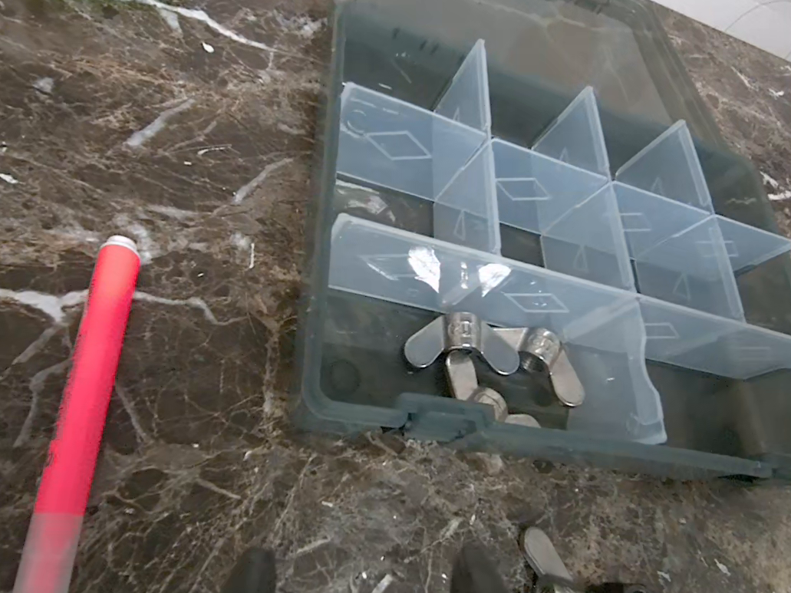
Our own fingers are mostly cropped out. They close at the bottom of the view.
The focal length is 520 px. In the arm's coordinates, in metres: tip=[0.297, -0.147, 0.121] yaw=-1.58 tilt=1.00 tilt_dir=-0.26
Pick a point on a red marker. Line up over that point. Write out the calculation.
Red marker: at (41, 585)
Where the gripper would land: (240, 582)
Gap right in the picture ≈ -0.063 m
Gap up in the picture ≈ -0.001 m
Picture right, in the arm's axes = (cos(yaw), sin(yaw)) = (cos(-1.58), sin(-1.58)) = (-0.009, -1.000)
Picture up, in the arm's axes = (-sin(yaw), cos(yaw)) = (1.000, -0.009)
Move = gap right · picture right + gap up · picture up = -0.063 · (-0.009, -1.000) + (-0.001) · (1.000, -0.009) = (0.000, 0.063) m
Goal = tip + move = (0.297, -0.147) + (0.000, 0.063) = (0.297, -0.084) m
Distance to move = √(0.000² + 0.063²) = 0.063 m
Lined up to begin with (within 0.02 m)? 0.063 ≥ 0.02, so no
